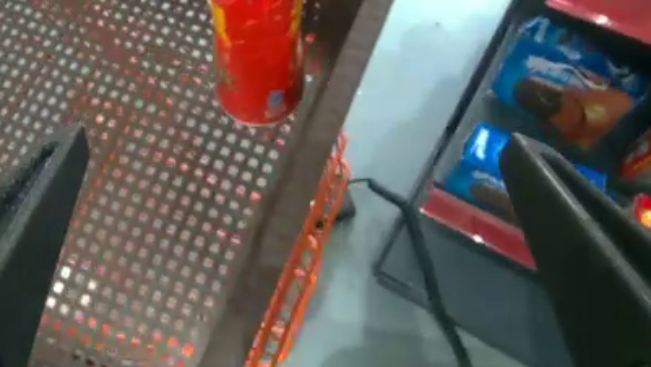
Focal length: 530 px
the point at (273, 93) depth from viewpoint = 34.1 centimeters
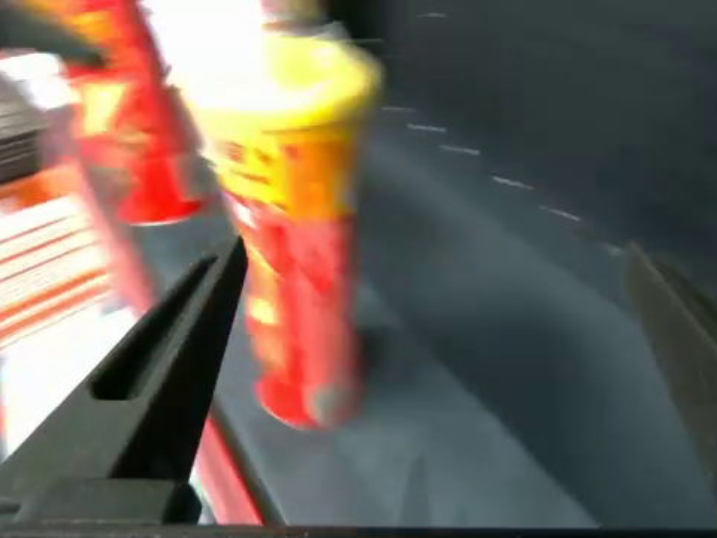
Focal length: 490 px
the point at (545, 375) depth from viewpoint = 34.8 centimeters
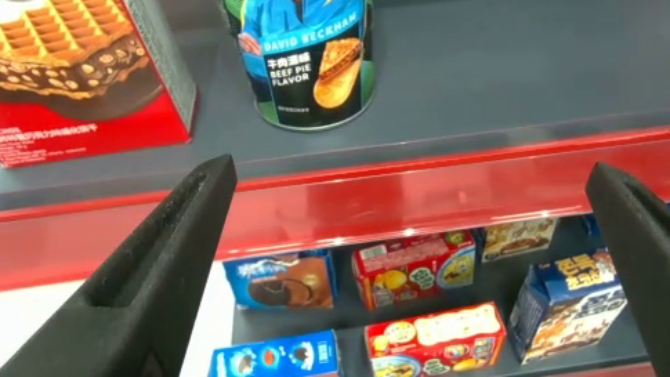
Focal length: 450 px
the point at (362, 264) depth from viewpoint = 54.7 centimeters
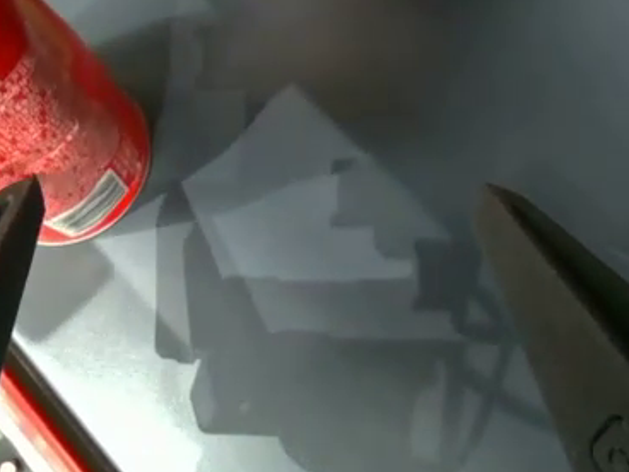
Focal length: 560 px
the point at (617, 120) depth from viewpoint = 23.9 centimeters
